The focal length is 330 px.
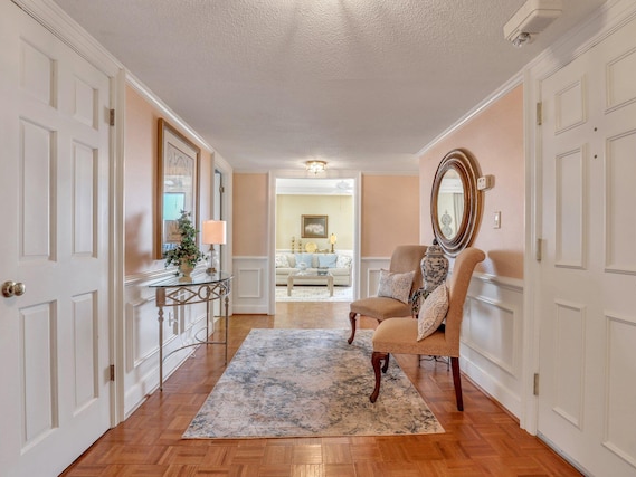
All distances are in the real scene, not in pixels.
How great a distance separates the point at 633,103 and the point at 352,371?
2.45m

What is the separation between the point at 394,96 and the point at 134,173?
74.7 inches

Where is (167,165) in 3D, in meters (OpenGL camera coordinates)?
(-1.24, 0.60, -2.70)

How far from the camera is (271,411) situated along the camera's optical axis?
2.13 meters

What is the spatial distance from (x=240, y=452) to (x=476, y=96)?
2.74 metres

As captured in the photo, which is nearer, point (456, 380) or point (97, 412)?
point (97, 412)

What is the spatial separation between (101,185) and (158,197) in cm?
70

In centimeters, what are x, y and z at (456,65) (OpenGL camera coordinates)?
(83, 103, -194)

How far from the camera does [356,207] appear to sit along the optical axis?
16.5 feet

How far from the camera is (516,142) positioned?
2.14 m

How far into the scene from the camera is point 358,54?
183 cm

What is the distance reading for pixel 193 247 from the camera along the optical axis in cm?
268

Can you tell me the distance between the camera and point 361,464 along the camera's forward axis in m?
1.66

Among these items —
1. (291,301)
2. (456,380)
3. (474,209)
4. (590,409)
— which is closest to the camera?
(590,409)

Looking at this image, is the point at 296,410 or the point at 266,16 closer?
the point at 266,16

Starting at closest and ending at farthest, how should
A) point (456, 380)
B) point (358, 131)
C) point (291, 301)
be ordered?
point (456, 380)
point (358, 131)
point (291, 301)

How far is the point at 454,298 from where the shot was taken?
7.28 feet

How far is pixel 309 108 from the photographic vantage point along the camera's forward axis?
2.64m

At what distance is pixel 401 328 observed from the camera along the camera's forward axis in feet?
7.72

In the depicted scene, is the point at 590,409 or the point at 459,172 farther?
the point at 459,172

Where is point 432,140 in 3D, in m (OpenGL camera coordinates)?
(1.20, 1.03, -3.42)

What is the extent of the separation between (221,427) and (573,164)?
242 centimetres

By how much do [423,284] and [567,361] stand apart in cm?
164
